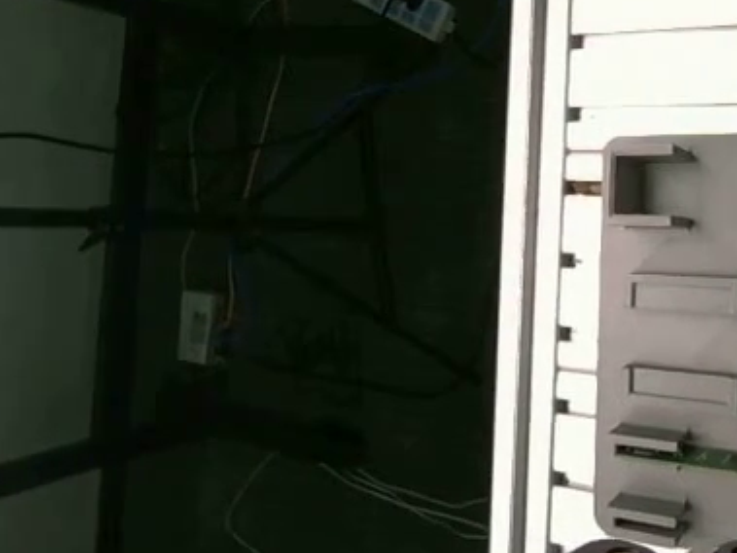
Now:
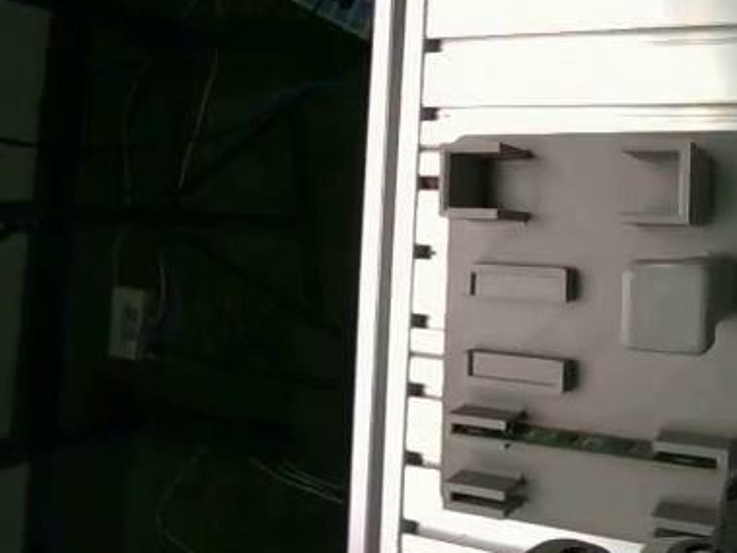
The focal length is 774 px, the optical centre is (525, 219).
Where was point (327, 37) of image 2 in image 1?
[394, 40]
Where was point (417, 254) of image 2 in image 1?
[562, 262]
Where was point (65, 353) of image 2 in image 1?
[135, 357]
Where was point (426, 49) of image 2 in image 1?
[571, 46]
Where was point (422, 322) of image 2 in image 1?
[568, 334]
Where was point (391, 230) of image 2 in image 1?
[535, 238]
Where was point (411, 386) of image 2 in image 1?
[557, 403]
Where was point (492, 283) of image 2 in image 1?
[655, 294]
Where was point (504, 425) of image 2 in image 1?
[675, 446]
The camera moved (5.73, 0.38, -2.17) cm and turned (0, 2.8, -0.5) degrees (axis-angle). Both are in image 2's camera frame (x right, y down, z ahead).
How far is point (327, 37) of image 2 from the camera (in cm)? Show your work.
Same point in image 1: (394, 40)
Lens distortion: small
Corrected for the turn = (394, 40) rotated by (0, -2.8, 0.5) degrees = (356, 37)
Parallax in x = 356 − 327 = 29 px
Pixels from centre = 356 − 525 = -169 px
Depth = (focal length × move right − pixels from centre × move ahead) / parallax = (774 × 5.73 − (-169) × (-2.17)) / 29 = (4435.02 − 366.73) / 29 = 4068.29 / 29 = 140.3 cm
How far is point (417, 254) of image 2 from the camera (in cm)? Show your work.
Same point in image 1: (562, 262)
Lens distortion: small
Corrected for the turn = (562, 262) rotated by (0, -2.8, 0.5) degrees = (524, 262)
Parallax in x = 524 − 417 = 107 px
Pixels from centre = 524 − 525 = -1 px
Depth = (focal length × move right − pixels from centre × move ahead) / parallax = (774 × 5.73 − (-1) × (-2.17)) / 107 = (4435.02 − 2.17) / 107 = 4432.85 / 107 = 41.4 cm
